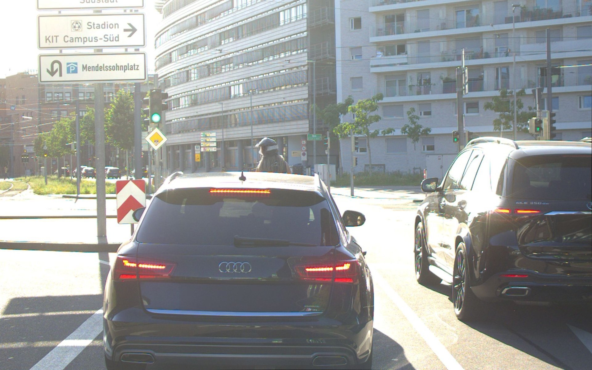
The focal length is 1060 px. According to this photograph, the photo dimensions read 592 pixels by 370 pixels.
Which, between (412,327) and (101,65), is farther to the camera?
(101,65)

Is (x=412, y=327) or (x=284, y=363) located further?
(x=412, y=327)

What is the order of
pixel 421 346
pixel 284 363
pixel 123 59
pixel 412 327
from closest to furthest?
1. pixel 284 363
2. pixel 421 346
3. pixel 412 327
4. pixel 123 59

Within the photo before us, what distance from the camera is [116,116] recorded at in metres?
73.5

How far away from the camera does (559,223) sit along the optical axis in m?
9.08

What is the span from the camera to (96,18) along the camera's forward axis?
19.3m

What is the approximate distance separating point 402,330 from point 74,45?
37.6 ft

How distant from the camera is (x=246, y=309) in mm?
6580

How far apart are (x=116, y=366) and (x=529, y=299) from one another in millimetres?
3847

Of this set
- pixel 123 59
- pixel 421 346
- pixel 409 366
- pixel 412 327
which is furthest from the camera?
pixel 123 59

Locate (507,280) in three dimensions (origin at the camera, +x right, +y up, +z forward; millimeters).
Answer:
(1861, -863, 9235)

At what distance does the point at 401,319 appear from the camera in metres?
10.3

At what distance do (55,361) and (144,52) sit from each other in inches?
467

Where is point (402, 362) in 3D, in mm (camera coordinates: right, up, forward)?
(842, -1401, 8205)

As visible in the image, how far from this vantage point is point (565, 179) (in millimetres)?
9434

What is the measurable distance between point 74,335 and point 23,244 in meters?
10.4

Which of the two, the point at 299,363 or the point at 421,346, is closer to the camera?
the point at 299,363

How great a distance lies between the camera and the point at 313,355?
646 centimetres

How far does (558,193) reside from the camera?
9335 mm

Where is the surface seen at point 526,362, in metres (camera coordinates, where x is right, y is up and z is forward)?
(1.82, -1.41, 8.27)

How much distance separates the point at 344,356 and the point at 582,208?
139 inches

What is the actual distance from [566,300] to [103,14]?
12.4 meters

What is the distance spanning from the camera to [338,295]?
6630 millimetres
